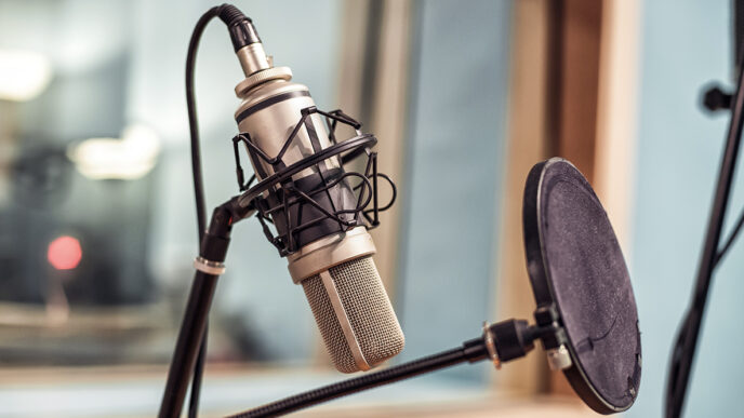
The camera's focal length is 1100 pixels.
Input: width check, the microphone mesh head vs 8 centimetres: is it wider
(Y/N)
Output: N
Input: Before I go further, how long is the microphone mesh head (centimeters)?
Output: around 6.6 centimetres
Input: How long would the silver band on microphone near <330, 253> be if I held it up to a ruler (centimeters)?
Output: around 5.4 centimetres
Input: How far away does the microphone mesh head sit from the point where this was shot (centimeters)?
Output: around 67.7 centimetres
Input: what length is the pop filter mesh screen
Answer in centimeters.
Output: around 15.0 centimetres
